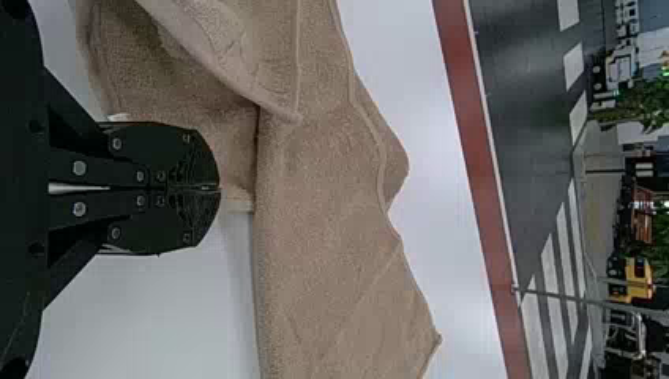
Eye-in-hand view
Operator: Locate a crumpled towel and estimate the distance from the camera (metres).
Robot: (x=324, y=206), 0.33 meters
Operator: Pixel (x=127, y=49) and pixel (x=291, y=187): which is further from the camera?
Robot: pixel (x=291, y=187)
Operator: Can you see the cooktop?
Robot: nope
